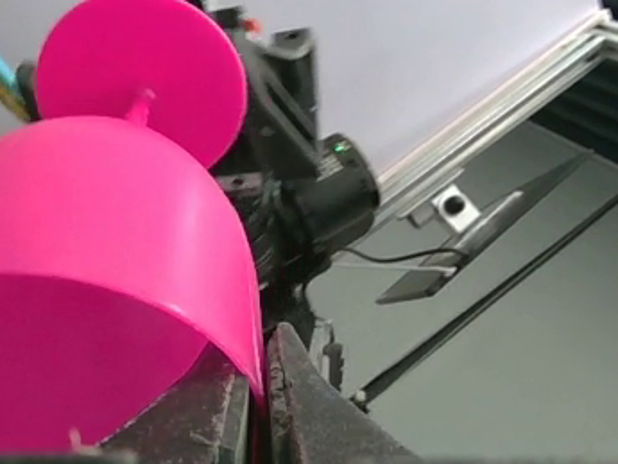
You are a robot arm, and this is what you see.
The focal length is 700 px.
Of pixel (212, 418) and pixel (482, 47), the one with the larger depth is pixel (482, 47).
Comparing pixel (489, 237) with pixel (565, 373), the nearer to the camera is pixel (489, 237).
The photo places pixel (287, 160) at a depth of 314 mm.
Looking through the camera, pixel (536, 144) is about 3419 mm away.
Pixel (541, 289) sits 2808 mm from the camera.
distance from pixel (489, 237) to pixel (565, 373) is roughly 2016 mm
